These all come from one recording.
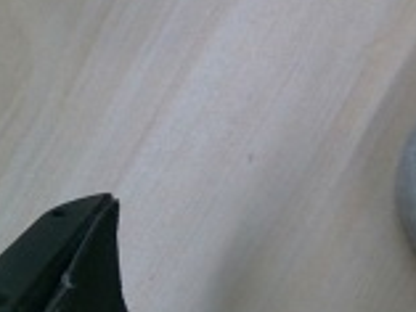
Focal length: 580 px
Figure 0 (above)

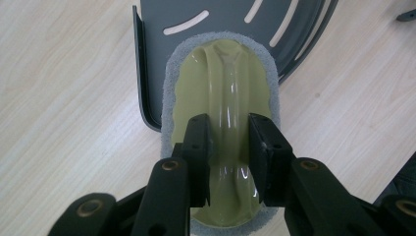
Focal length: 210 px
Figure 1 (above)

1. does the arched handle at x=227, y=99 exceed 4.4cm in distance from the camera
yes
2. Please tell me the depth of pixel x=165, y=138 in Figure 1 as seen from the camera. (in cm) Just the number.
13.9
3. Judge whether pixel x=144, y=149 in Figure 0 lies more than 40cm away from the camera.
no
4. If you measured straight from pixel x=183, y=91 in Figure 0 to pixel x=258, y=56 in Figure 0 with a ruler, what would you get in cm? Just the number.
2.4
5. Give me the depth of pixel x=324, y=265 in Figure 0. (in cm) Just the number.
16.0
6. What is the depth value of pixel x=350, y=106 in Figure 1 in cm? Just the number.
26.5
